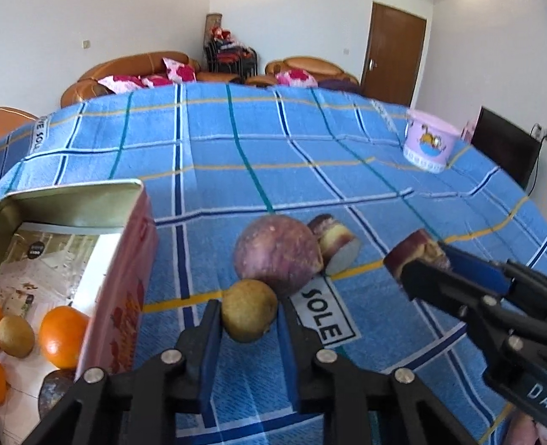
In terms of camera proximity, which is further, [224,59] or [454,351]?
[224,59]

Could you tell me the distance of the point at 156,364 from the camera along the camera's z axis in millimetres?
66

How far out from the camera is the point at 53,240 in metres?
0.15

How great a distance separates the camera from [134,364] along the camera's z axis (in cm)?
10.4

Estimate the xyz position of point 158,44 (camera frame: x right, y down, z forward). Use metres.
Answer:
(-1.394, -2.337, 2.505)

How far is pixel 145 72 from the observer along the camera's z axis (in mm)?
2201

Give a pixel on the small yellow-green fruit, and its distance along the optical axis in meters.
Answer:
(249,310), 0.102 meters

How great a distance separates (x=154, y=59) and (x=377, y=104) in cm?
292.3

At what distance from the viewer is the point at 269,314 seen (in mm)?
107

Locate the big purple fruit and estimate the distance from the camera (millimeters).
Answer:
(277, 253), 129 millimeters

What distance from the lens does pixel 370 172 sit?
307 mm

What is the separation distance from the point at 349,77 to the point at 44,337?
161.42 inches

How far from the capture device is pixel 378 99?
3619 millimetres

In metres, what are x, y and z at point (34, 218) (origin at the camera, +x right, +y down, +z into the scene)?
(-0.205, -0.009, 0.153)

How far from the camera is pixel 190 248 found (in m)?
0.17

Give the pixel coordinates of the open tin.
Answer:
(87, 202)

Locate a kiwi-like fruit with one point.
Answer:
[15,336]

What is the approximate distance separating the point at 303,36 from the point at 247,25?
0.93m

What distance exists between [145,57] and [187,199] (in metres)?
3.01

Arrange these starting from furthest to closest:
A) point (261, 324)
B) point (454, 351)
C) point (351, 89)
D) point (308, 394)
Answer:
point (351, 89) > point (454, 351) > point (261, 324) > point (308, 394)

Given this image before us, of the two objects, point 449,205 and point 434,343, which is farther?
point 449,205

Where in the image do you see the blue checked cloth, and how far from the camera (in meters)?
[299, 156], 0.321 meters
